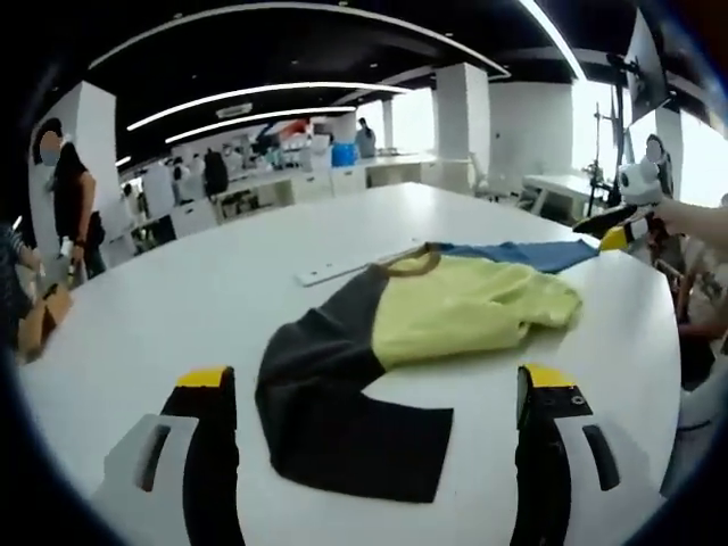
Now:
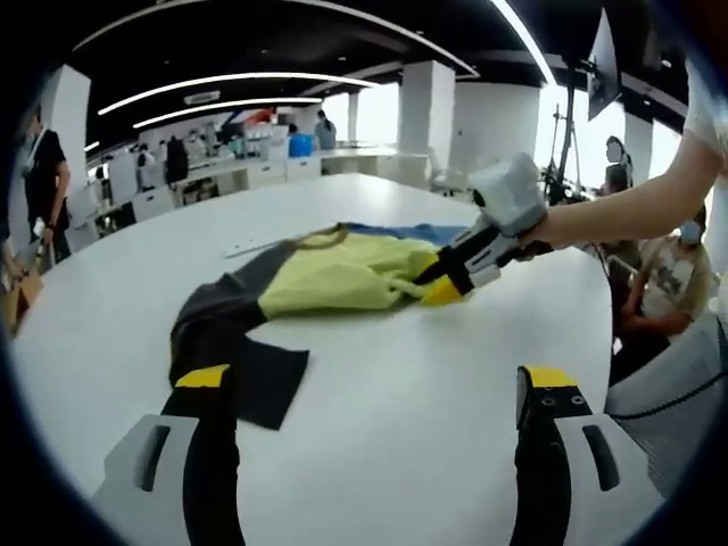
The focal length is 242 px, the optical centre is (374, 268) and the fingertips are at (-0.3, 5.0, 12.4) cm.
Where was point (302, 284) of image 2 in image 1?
[425, 327]
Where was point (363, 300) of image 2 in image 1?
[495, 341]
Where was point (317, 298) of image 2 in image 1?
[448, 343]
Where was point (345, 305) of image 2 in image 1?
[476, 348]
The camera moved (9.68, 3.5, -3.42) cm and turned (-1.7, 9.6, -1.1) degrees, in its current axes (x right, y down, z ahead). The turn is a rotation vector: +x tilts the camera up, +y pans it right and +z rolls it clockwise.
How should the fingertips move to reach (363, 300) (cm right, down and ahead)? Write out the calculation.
Same point in image 1: (495, 341)
Lens distortion: too large to triangulate
Estimated depth ≈ 27.2 cm
Right of the camera = (x - centre x) * depth / focal length = (363 - 374) * 27.2 / 242 = -1.2 cm
Down from the camera = (y - centre y) * depth / focal length = (300 - 268) * 27.2 / 242 = 3.6 cm
From the fingertips = (right, down, depth) - fingertips = (-1.2, 3.6, 27.2) - (-0.3, 5.0, 12.4) = (-0.9, -1.4, 14.8) cm
Would closing now pinch that exact spot? no
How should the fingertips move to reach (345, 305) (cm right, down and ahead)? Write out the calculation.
Same point in image 1: (476, 348)
Lens distortion: too large to triangulate
Estimated depth ≈ 27.0 cm
Right of the camera = (x - centre x) * depth / focal length = (345 - 374) * 27.0 / 242 = -3.2 cm
Down from the camera = (y - centre y) * depth / focal length = (305 - 268) * 27.0 / 242 = 4.1 cm
From the fingertips = (right, down, depth) - fingertips = (-3.2, 4.1, 27.0) - (-0.3, 5.0, 12.4) = (-2.9, -0.9, 14.6) cm
Would closing now pinch that exact spot? no
